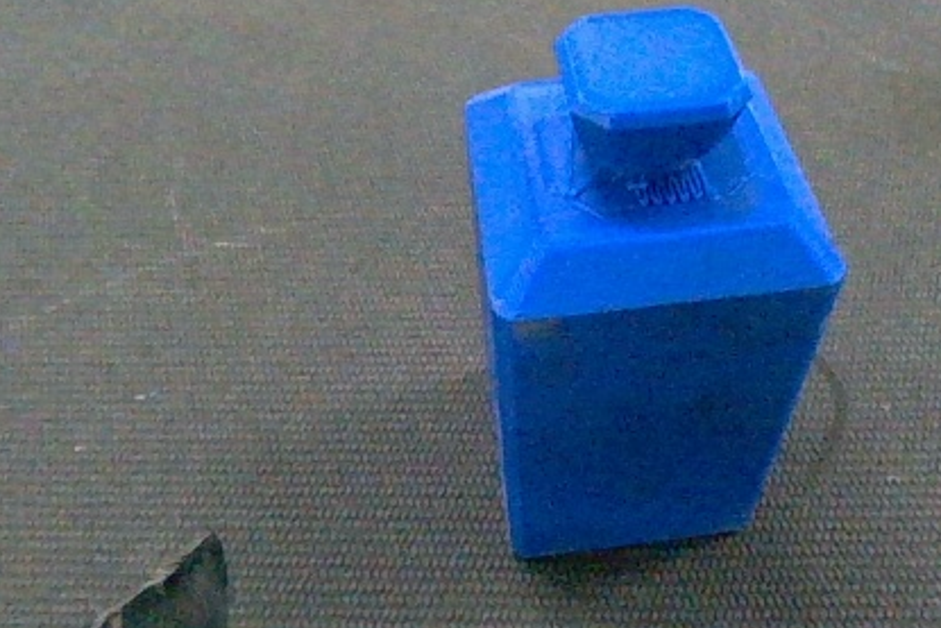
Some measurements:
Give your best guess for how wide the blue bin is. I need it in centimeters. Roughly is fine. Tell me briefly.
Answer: roughly 5 cm
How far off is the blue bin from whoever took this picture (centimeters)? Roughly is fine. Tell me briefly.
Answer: 12 cm.
